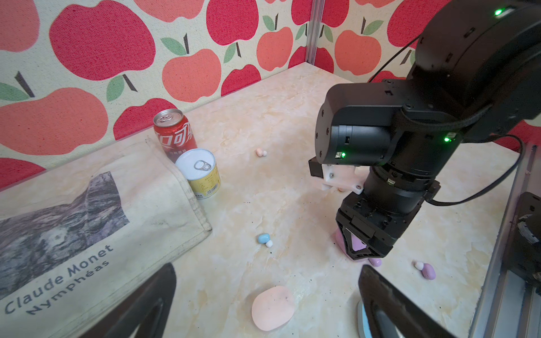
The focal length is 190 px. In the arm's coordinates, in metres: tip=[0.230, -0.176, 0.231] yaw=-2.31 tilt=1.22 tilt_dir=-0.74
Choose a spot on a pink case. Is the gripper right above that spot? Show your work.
Pink case: pixel (272, 307)
Spot straight below the gripper: (266, 322)
Error right in the image ~ 0.008 m
Error up in the image ~ 0.014 m
Image right, in the arm's axes = (cos(yaw), sin(yaw)) = (cos(-2.31), sin(-2.31)) = (-0.674, -0.739)
Image up, in the arm's axes = (-sin(yaw), cos(yaw)) = (0.739, -0.674)
Move = error right * image right + error up * image up = 0.008 * (-0.674, -0.739) + 0.014 * (0.739, -0.674) = (0.005, -0.015) m
Goal = tip + move = (0.230, -0.176) + (0.005, -0.015) = (0.235, -0.191) m
Length of the move = sqrt(0.005**2 + (-0.015)**2) = 0.016 m
Lined up (within 0.02 m)? 0.016 < 0.02, so yes
